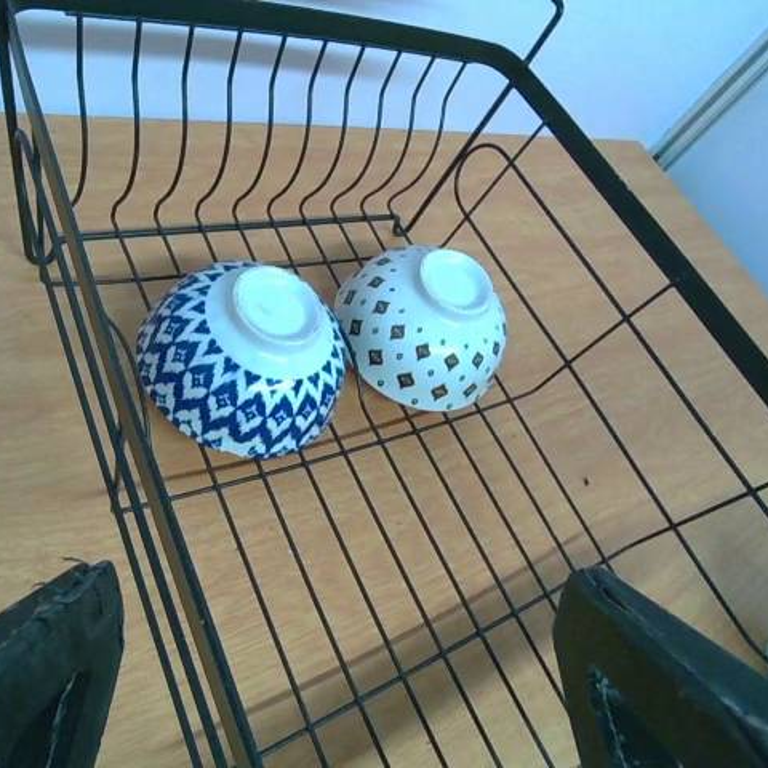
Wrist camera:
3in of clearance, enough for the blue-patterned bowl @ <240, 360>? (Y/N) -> N
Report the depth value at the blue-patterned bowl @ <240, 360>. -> ~11.8in
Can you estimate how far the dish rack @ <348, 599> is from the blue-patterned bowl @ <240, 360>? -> ~5.4in
